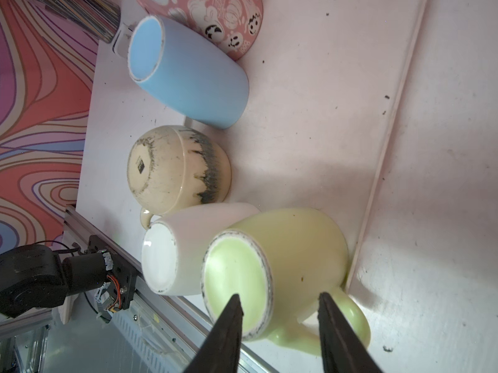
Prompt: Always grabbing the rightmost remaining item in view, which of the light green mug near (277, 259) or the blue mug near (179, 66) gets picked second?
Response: the blue mug

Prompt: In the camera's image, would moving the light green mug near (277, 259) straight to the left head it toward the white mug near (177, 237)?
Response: yes

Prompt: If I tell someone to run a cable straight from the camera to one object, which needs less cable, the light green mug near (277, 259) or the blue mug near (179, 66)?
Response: the light green mug

